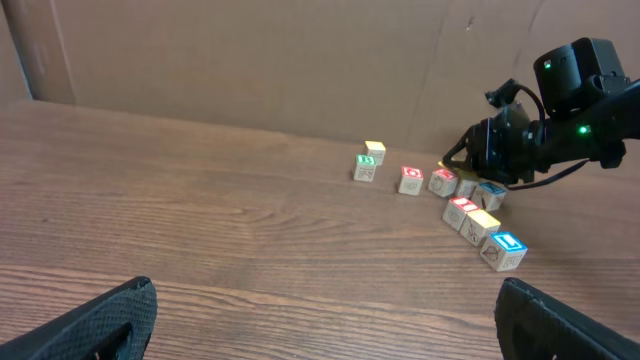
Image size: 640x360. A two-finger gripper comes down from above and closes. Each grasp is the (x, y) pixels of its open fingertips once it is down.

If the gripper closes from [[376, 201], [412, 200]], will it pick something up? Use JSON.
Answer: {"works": false, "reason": "misses"}

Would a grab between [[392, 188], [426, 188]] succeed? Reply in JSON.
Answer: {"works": true}

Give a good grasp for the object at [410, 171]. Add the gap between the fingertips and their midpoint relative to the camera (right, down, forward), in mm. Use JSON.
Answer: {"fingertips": [[390, 182], [424, 188]], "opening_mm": 52, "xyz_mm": [130, 7, 488]}

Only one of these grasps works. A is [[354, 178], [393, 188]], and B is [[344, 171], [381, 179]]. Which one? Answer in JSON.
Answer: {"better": "B", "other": "slips"}

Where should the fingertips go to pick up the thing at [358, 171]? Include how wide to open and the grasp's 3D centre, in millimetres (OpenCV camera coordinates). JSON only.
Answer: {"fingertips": [[347, 173], [378, 176]], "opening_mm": 49, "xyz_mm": [64, -10, 498]}

